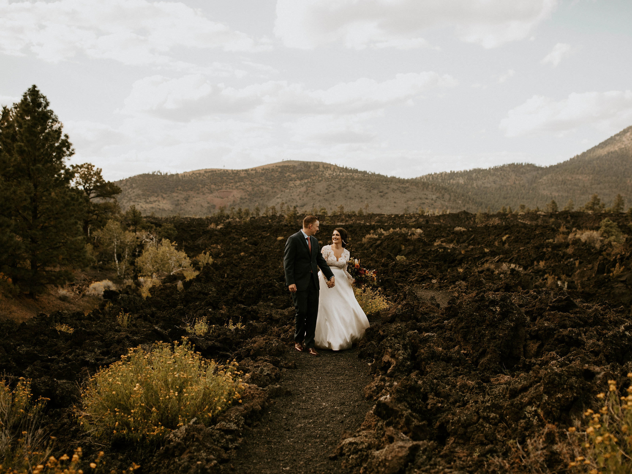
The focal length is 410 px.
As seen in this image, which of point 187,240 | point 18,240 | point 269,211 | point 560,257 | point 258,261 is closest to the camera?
point 18,240

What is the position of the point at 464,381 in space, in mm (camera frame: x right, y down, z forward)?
(1619, 1571, 4408)

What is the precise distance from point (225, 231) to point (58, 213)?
1418cm

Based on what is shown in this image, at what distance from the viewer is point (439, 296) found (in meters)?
10.9

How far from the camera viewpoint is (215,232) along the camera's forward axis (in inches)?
1049

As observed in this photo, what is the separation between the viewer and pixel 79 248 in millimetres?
12841

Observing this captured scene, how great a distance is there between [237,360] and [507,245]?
1301 cm

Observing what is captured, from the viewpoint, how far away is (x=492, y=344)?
202 inches

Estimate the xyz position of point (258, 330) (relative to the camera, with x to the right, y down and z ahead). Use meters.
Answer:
(-1.06, 1.72, 7.61)

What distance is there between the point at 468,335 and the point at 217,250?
16389 millimetres

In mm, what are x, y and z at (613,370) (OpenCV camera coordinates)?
(2795, 1255, 3752)

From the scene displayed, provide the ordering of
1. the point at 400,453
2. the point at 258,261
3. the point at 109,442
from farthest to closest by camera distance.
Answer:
1. the point at 258,261
2. the point at 109,442
3. the point at 400,453

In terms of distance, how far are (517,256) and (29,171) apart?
1594 centimetres

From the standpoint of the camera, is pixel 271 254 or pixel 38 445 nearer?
pixel 38 445

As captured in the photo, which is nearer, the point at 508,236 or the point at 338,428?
the point at 338,428

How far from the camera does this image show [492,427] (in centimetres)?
330

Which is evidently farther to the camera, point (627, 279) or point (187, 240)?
point (187, 240)

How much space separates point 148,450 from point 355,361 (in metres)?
3.18

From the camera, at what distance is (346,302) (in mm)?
6742

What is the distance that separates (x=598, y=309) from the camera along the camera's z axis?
668 centimetres

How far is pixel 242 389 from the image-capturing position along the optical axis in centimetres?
478

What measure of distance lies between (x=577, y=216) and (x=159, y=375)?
102 feet

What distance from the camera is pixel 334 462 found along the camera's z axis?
3576mm
